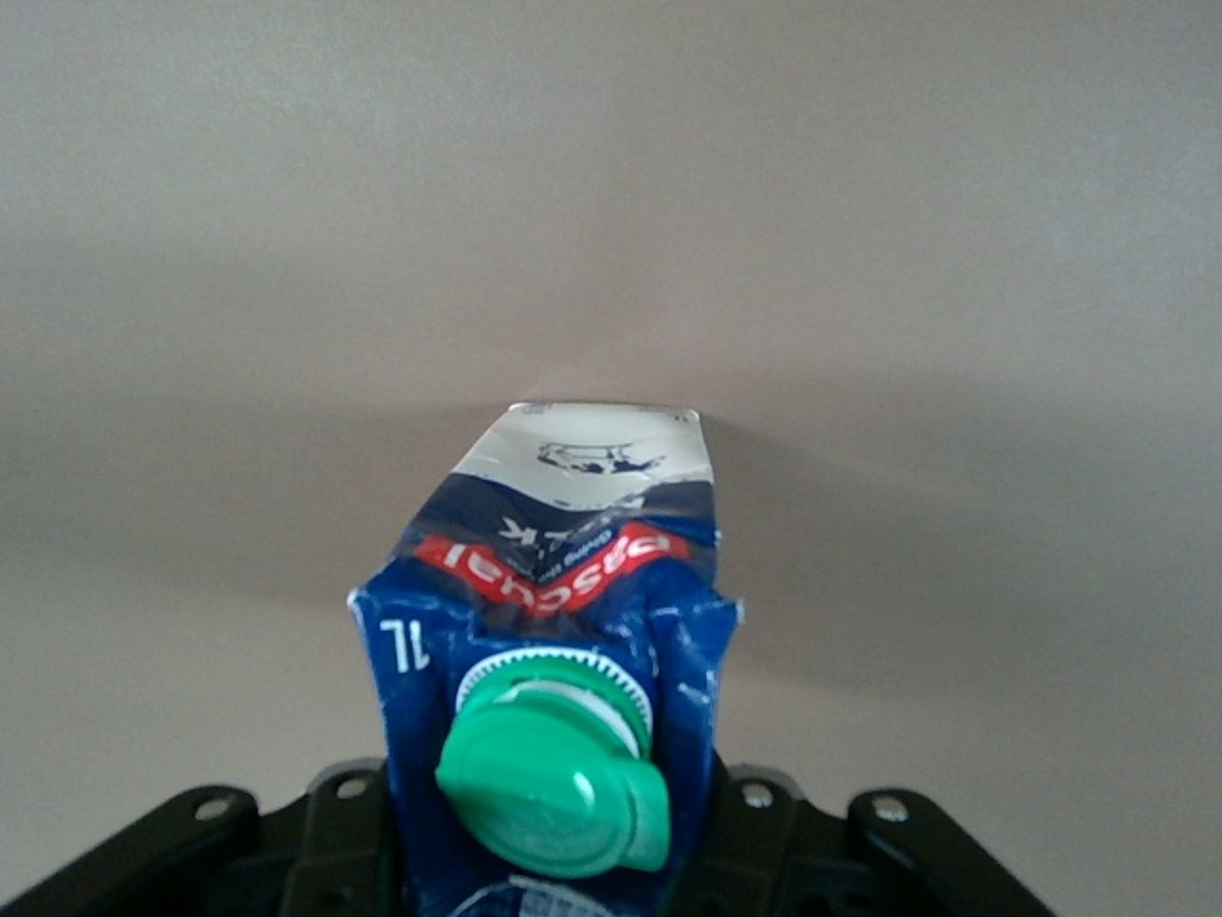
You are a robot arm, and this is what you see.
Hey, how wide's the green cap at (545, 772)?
About 3.4 cm
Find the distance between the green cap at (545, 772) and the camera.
About 11.1 cm
